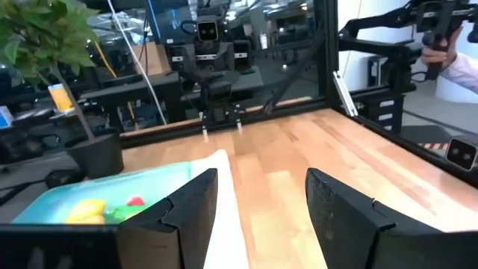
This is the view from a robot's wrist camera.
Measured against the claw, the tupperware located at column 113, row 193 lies left.
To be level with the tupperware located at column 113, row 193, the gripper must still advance 26.6 cm.
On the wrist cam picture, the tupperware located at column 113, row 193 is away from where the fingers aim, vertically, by 18.3 cm down.
